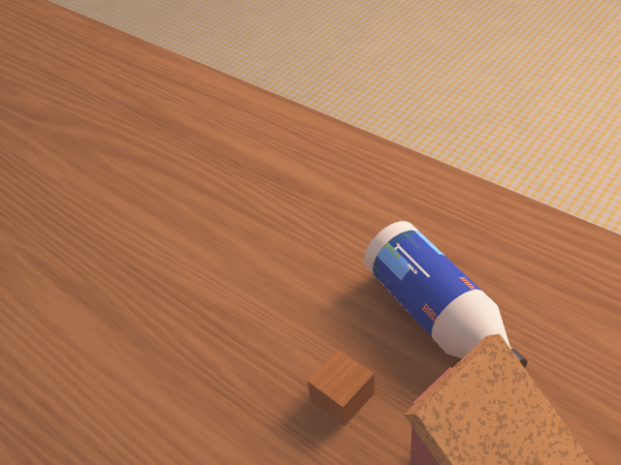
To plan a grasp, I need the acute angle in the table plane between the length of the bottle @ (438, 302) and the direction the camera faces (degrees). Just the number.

27

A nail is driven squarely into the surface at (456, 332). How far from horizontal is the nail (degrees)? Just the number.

34

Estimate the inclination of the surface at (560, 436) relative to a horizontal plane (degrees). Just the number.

38

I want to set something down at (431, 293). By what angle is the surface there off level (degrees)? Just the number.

33

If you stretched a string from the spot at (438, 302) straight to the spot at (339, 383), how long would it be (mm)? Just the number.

113

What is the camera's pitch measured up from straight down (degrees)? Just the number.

44

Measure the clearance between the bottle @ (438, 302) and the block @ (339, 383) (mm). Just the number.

68

